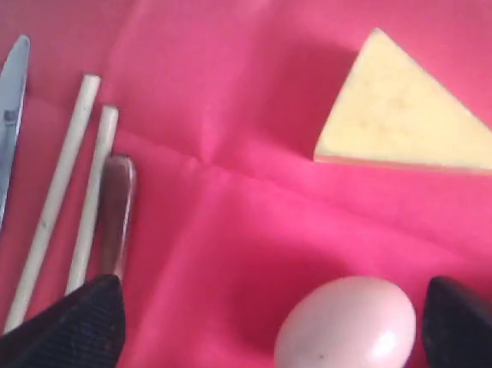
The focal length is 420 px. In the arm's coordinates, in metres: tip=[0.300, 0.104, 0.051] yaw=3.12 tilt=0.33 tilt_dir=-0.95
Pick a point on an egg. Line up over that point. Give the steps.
Egg: at (345, 338)
Where the gripper would land: (302, 254)
Error right in the picture ≈ 0.019 m
Error up in the picture ≈ -0.018 m
Picture right, in the arm's axes = (cos(yaw), sin(yaw)) = (cos(3.12), sin(3.12)) = (-1.000, 0.022)
Picture up, in the arm's axes = (-sin(yaw), cos(yaw)) = (-0.022, -1.000)
Move = error right × picture right + error up × picture up = 0.019 × (-1.000, 0.022) + (-0.018) × (-0.022, -1.000) = (-0.019, 0.018) m
Target = tip + move = (0.300, 0.104) + (-0.019, 0.018) = (0.281, 0.122) m
Length of the move = √((-0.019)² + 0.018²) = 0.026 m
Lined up before the move (within 0.02 m)? 0.026 ≥ 0.02, so no
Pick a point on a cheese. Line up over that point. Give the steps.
Cheese: at (411, 115)
Where the gripper would land: (302, 254)
Error right in the picture ≈ 0.038 m
Error up in the picture ≈ 0.058 m
Picture right, in the arm's axes = (cos(yaw), sin(yaw)) = (cos(3.12), sin(3.12)) = (-1.000, 0.022)
Picture up, in the arm's axes = (-sin(yaw), cos(yaw)) = (-0.022, -1.000)
Move = error right × picture right + error up × picture up = 0.038 × (-1.000, 0.022) + 0.058 × (-0.022, -1.000) = (-0.039, -0.057) m
Target = tip + move = (0.300, 0.104) + (-0.039, -0.057) = (0.261, 0.047) m
Length of the move = √((-0.039)² + (-0.057)²) = 0.069 m
Lined up before the move (within 0.02 m)? 0.069 ≥ 0.02, so no
